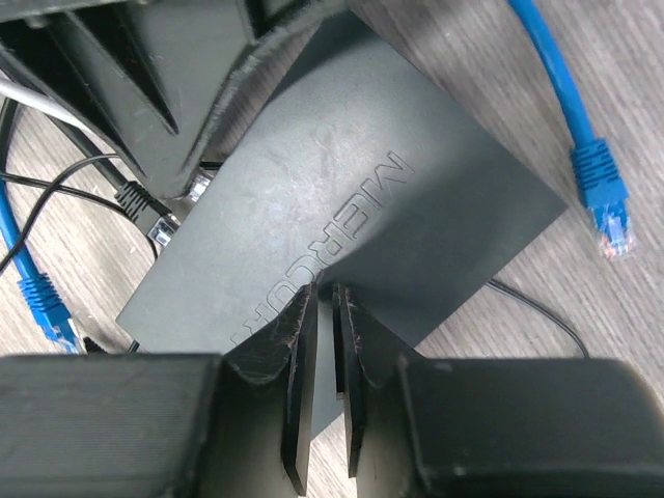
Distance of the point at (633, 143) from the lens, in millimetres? ~144 millimetres
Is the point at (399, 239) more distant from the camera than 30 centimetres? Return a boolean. false
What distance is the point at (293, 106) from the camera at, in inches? ~5.6 inches
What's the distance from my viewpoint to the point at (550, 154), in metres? ~0.150 metres
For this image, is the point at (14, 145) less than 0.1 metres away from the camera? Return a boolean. false
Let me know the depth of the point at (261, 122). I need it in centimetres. ~14.5 centimetres
